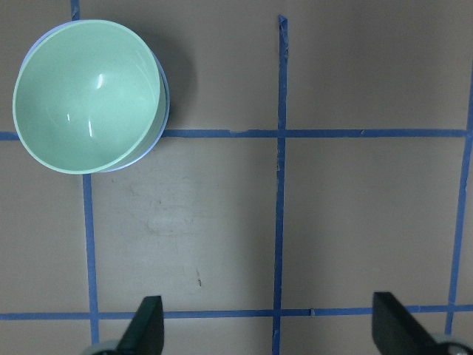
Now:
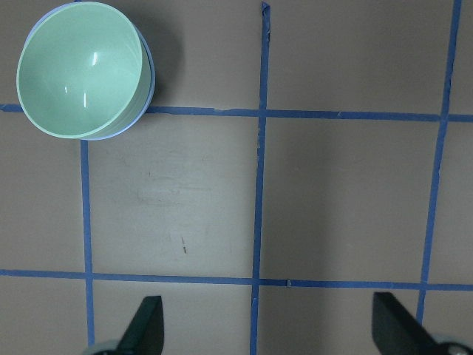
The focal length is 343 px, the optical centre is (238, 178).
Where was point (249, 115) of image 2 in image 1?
[267, 136]
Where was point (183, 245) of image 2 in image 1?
[198, 278]
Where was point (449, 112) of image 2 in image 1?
out of view
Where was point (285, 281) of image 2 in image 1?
[309, 310]
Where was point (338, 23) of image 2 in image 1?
[359, 37]
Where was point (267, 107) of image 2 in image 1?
[287, 127]
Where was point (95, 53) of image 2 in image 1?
[100, 75]
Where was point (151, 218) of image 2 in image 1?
[162, 250]
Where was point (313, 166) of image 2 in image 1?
[336, 188]
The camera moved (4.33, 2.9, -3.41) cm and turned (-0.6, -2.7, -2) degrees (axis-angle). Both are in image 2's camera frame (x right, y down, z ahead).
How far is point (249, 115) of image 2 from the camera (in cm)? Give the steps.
Match in image 1: (267, 136)
Lens distortion: small
Corrected for the turn = (267, 136) rotated by (0.6, 2.7, 2) degrees = (285, 133)
Shift in x = 285 - 249 = 36 px
Pixels from centre = 285 - 238 = 47 px
Depth = (focal length * move right - pixels from centre * move ahead) / shift = (343 * 4.33 - 47 * (-3.41)) / 36 = (1485.19 - (-160.27)) / 36 = 1645.46 / 36 = 45.7 cm
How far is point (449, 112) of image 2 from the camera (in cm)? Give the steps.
Match in image 1: out of view, so can't triangulate
Depth ~ 45.2 cm
